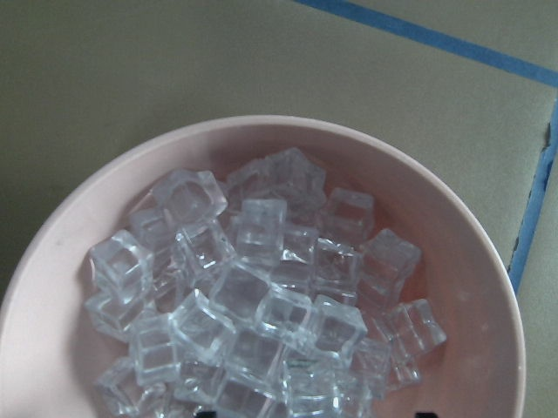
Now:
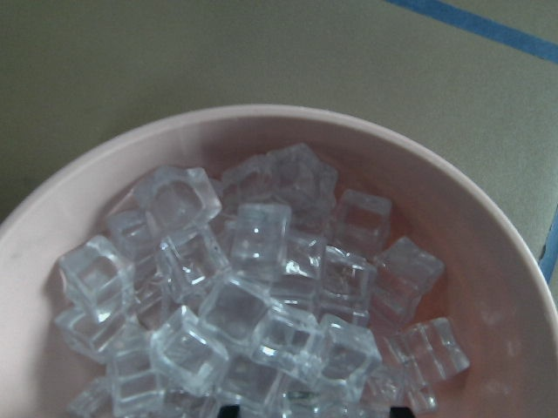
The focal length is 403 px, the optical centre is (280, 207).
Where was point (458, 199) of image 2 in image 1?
[424, 190]
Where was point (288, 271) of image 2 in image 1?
[285, 256]
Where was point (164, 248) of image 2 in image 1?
[179, 239]
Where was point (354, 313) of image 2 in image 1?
[344, 294]
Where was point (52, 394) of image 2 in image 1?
[82, 371]
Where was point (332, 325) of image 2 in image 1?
[325, 303]
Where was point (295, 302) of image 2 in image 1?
[292, 286]
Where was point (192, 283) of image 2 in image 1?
[204, 267]
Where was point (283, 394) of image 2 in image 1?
[284, 362]
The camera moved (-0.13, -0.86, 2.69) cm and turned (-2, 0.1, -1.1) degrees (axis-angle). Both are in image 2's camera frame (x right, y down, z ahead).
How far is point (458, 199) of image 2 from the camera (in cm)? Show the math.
In image 1: (424, 190)
Lens distortion: small
Corrected for the turn = (424, 190) rotated by (2, -0.1, 1.1) degrees = (424, 179)
Disparity in x = 424 − 458 = -34 px
Pixels from centre = 424 − 280 = 144 px
Depth = (focal length × move right − pixels from centre × move ahead) ÷ disparity = (403 × (-0.13) − 144 × 2.69) ÷ (-34) = (-52.39 − 387.36) ÷ (-34) = -439.75 ÷ (-34) = 12.9 cm
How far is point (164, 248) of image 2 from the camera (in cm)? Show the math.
In image 1: (179, 239)
Lens distortion: small
Corrected for the turn = (179, 239) rotated by (2, -0.1, 1.1) degrees = (178, 223)
Disparity in y = 223 − 248 = -25 px
Pixels from centre = 223 − 207 = 16 px
Depth = (focal length × move down − pixels from centre × move ahead) ÷ disparity = (403 × (-0.86) − 16 × 2.69) ÷ (-25) = (-346.58 − 43.04) ÷ (-25) = -389.62 ÷ (-25) = 15.6 cm
